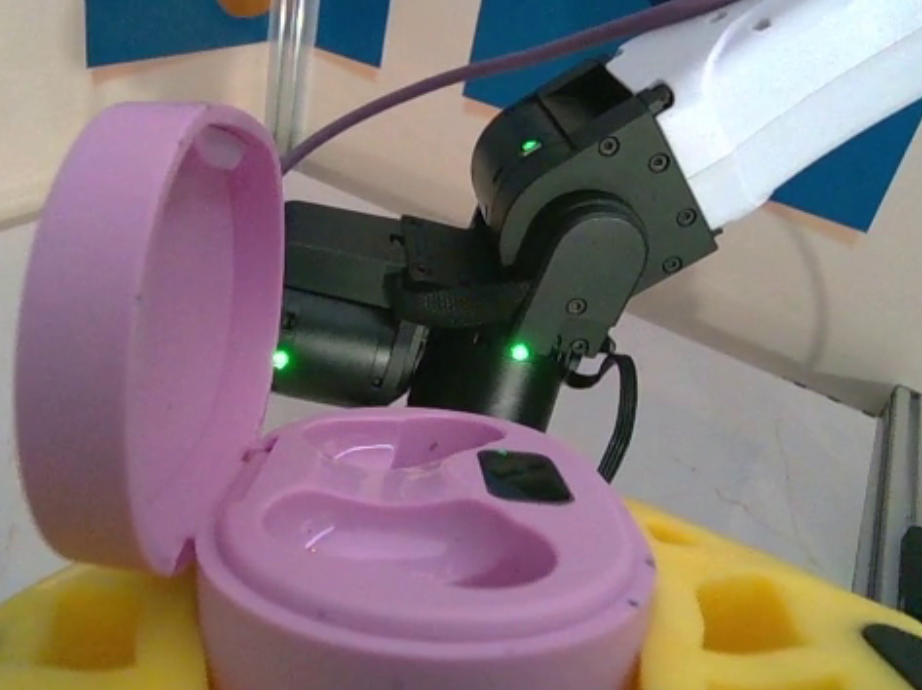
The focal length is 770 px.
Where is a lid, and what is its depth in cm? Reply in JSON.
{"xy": [190, 334], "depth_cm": 8.8}
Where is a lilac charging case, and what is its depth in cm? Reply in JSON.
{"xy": [384, 595], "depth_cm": 6.1}
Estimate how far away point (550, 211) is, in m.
0.239
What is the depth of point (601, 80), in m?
0.268
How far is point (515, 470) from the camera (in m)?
0.082
